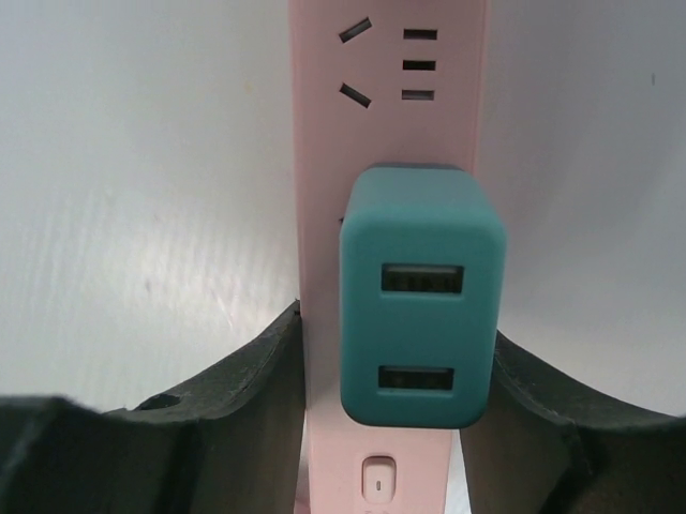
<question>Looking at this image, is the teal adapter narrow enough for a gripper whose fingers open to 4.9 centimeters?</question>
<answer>Yes</answer>
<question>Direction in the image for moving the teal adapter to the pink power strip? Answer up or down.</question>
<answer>Up</answer>
